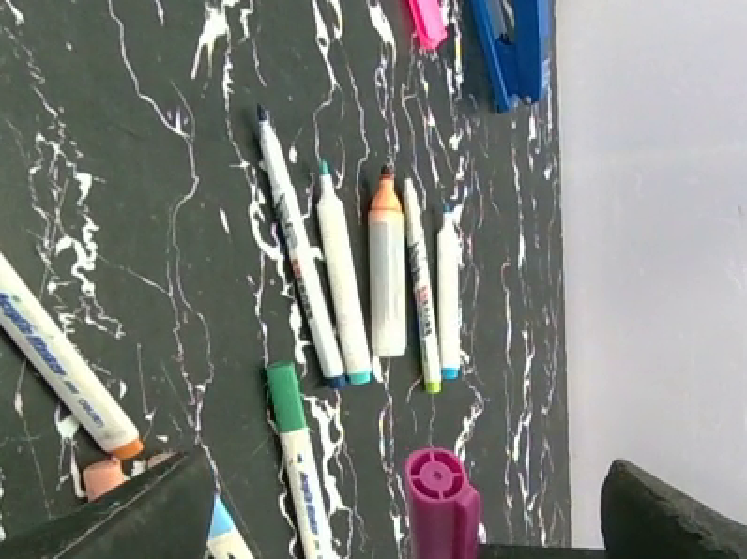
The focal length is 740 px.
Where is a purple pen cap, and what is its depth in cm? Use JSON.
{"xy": [443, 498], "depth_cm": 13.6}
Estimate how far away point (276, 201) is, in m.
0.33
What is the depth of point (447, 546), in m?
0.15
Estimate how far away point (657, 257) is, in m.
0.70
